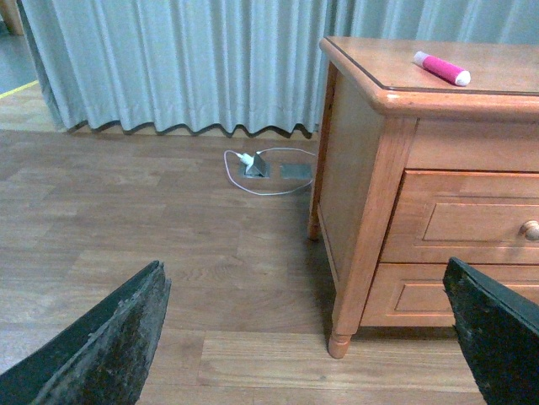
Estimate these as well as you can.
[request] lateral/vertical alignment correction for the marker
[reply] Adjust 191 millimeters right and 10 millimeters up.
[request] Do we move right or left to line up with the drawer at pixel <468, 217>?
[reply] Hmm, right.
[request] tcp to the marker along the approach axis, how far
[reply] 301 millimeters.
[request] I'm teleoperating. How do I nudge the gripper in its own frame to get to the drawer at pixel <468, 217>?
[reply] Shift 255 millimeters right, 166 millimeters down and 298 millimeters forward.
